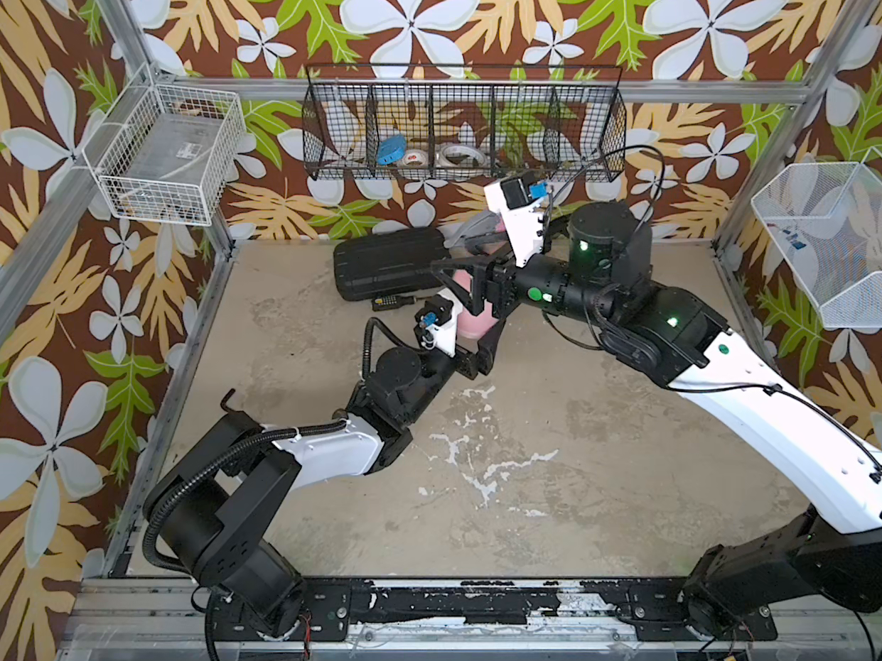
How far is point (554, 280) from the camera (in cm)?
53.1
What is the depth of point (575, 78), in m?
0.956
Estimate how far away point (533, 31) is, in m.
0.884
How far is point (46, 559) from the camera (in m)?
0.701
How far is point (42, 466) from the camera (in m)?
0.705
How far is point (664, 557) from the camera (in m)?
0.808
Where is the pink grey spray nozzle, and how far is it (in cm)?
(480, 233), 65.0 cm
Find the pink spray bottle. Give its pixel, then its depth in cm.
(470, 326), 75.1 cm
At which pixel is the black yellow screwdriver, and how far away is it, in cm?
(382, 302), 109.3 cm
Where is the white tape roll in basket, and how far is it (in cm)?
(456, 155), 100.7 cm
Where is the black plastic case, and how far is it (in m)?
(387, 263), 1.116 m
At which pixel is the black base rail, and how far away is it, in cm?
(327, 613), 75.2 cm
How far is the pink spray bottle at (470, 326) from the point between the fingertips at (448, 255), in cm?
16.3
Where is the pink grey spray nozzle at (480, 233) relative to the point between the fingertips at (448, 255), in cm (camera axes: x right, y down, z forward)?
4.1, -3.1, 3.1
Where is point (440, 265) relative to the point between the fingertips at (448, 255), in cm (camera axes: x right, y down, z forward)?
-0.9, 1.3, -4.2
